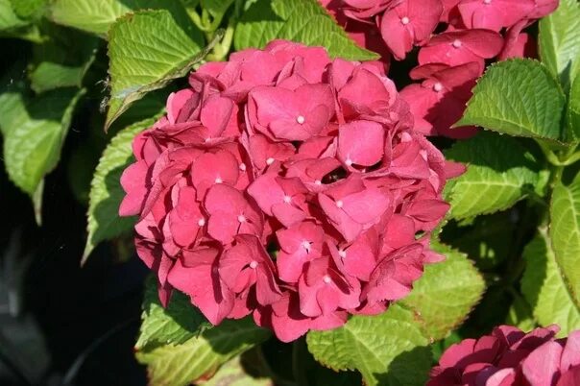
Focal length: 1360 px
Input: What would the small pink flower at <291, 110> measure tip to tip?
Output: 3.8 centimetres.
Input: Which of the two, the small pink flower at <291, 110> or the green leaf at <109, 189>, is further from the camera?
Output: The green leaf.
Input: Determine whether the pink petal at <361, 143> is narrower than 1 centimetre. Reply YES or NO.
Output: NO.
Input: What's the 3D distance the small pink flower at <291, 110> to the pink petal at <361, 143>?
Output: 3.6 centimetres.
